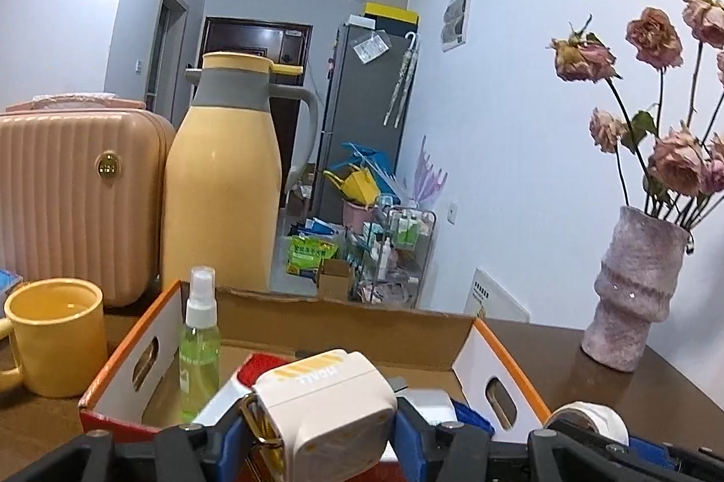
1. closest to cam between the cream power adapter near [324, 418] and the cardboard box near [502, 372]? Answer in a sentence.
The cream power adapter is the nearer one.
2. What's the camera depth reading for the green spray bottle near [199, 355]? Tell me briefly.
Looks like 29.9 cm.
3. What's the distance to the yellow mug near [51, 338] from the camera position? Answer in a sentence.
I'd estimate 29.3 cm.
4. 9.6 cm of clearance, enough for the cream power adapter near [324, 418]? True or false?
True
